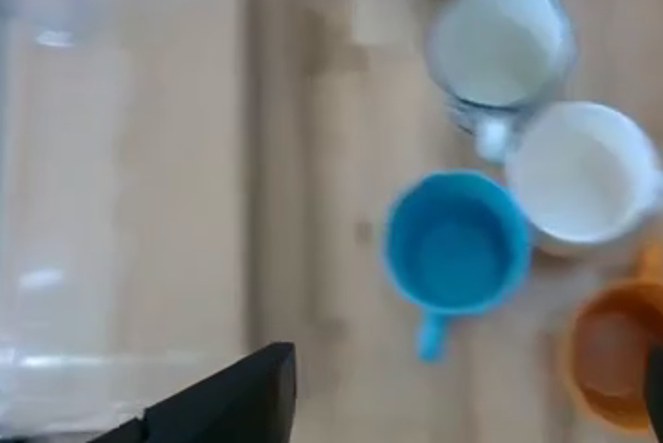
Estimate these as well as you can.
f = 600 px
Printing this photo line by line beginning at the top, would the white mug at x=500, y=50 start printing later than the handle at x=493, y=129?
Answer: No.
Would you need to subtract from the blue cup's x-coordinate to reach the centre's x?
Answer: Yes.
